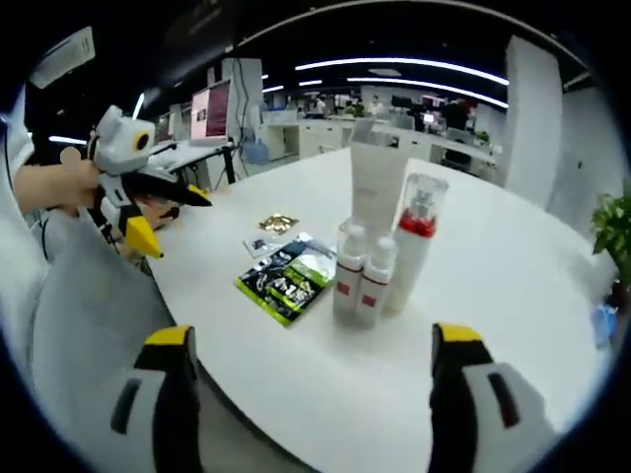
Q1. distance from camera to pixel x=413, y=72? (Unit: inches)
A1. Roughly 144.4 in.

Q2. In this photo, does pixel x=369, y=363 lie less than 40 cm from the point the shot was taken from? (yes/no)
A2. Yes.

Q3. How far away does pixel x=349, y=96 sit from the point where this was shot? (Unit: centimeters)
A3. It's roughly 469.1 cm from the lens.

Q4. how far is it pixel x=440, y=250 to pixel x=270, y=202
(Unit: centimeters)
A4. It's about 40.3 cm.

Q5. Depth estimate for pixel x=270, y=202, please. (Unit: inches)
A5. Roughly 20.1 in from the viewpoint.

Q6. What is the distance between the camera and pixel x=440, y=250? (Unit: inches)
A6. Roughly 13.1 in from the viewpoint.

